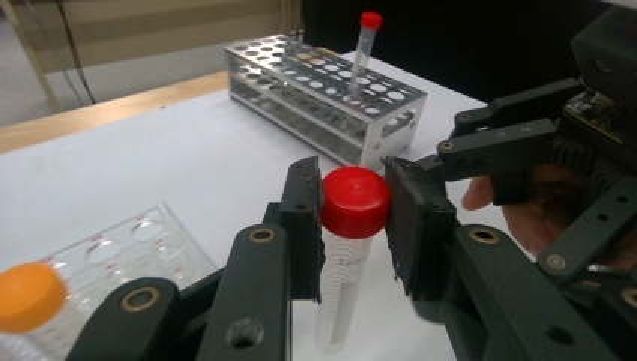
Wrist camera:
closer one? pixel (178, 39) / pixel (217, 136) pixel (217, 136)
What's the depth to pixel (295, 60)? 40.2 cm
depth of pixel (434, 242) 7.3 cm
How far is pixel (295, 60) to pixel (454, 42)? 82.9 cm
